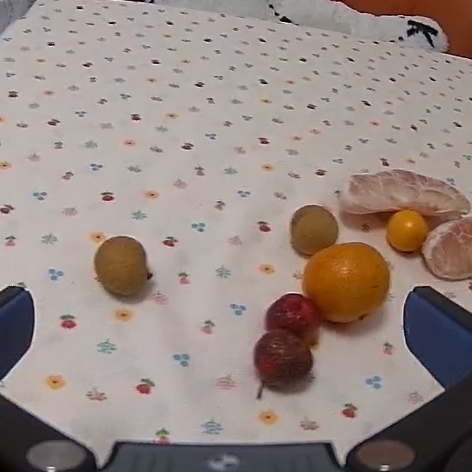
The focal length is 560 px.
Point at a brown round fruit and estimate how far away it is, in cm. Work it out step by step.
Pixel: (121, 266)
Edges: (113, 236), (129, 300)
Size in pixels = sqrt((129 - 113)^2 + (300 - 236)^2) = 66 px
Actual size ≈ 3.1 cm
Distance = focal length * actual size / size in pixels = 560 * 3.1 / 66 = 26.3 cm
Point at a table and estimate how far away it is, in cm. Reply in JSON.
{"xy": [151, 122], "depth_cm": 38.2}
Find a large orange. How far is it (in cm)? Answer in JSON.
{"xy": [346, 282], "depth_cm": 24.8}
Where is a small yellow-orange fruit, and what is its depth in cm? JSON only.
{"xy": [407, 231], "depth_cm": 31.1}
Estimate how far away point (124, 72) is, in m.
0.431
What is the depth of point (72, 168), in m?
0.326
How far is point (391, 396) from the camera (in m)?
0.236
